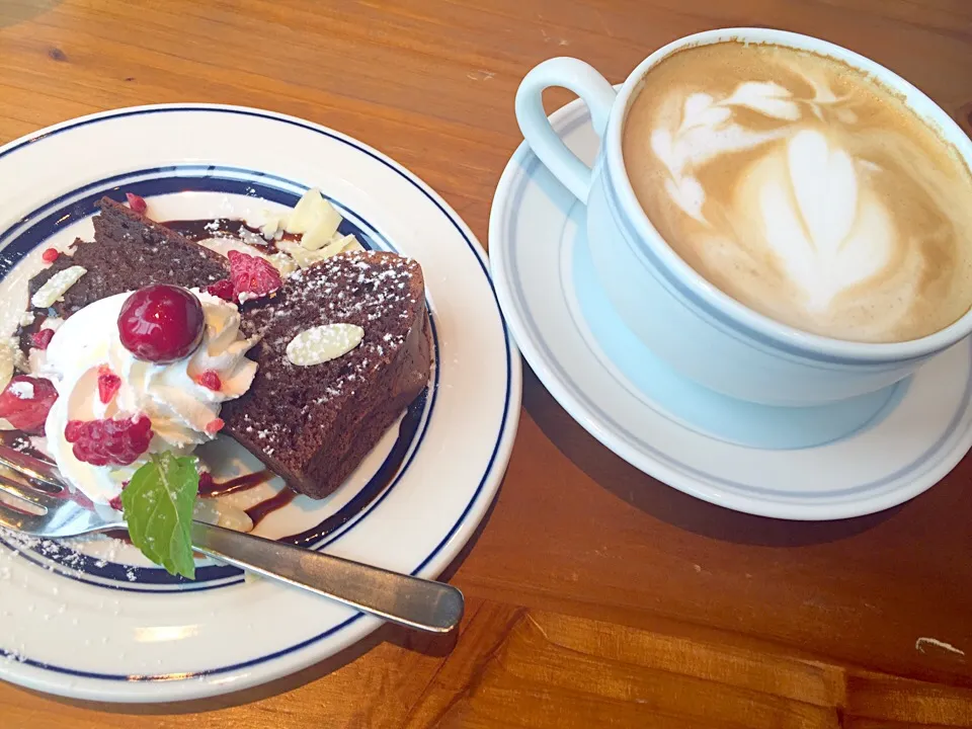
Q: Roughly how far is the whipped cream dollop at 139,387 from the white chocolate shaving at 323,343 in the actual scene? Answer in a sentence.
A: The straight-line distance between the whipped cream dollop at 139,387 and the white chocolate shaving at 323,343 is 2 inches.
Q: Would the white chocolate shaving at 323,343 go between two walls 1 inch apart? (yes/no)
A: Yes
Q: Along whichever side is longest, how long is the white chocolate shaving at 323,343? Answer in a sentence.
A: The real-world length of the white chocolate shaving at 323,343 comes to approximately 1 inch.
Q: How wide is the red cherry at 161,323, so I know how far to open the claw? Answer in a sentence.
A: The estimated width of the red cherry at 161,323 is 1 inch.
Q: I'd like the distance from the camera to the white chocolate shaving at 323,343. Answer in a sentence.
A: The distance between the lens and the white chocolate shaving at 323,343 is 11 inches.
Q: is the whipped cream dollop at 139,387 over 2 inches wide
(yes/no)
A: Yes
